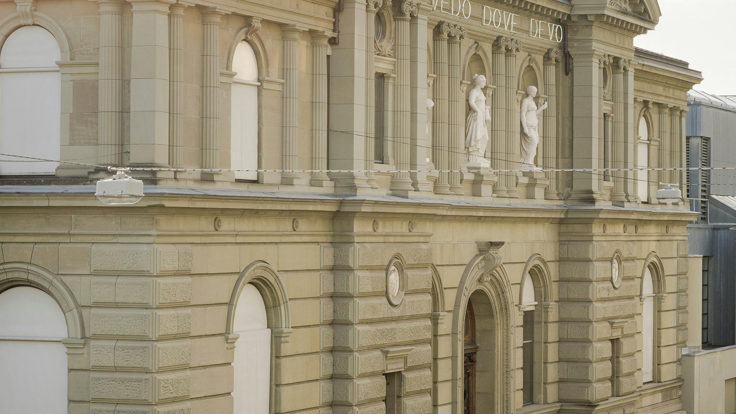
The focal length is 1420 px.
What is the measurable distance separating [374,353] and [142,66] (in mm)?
8881

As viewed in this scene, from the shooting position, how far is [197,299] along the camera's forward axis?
2550 centimetres

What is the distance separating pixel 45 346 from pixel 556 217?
1859 centimetres

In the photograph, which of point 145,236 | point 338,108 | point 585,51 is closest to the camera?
point 145,236

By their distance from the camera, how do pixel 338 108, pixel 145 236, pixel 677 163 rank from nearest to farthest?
pixel 145 236
pixel 338 108
pixel 677 163

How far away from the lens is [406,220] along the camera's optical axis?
31498 millimetres

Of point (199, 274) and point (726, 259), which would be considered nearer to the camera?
point (199, 274)

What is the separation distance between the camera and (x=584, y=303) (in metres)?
40.3

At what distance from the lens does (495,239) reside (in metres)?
36.8

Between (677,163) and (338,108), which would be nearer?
(338,108)

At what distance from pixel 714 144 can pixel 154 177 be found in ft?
121

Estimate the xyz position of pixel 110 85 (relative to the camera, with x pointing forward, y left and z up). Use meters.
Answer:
(24.69, 4.43, 2.09)

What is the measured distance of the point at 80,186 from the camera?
24.6 meters

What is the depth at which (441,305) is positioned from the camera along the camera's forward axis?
34.5 m

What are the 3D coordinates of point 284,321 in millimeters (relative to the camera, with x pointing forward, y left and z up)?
(28094, 1645, -2243)

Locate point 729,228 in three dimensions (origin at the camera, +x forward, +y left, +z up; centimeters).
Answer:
(5418, -1389, -84)

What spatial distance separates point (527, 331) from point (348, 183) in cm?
1152

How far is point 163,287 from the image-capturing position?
24.4m

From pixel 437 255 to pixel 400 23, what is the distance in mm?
5772

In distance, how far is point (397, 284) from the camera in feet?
103

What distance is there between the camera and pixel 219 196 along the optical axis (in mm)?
25404

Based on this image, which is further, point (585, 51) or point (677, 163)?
point (677, 163)

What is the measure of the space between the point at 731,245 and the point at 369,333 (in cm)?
2807
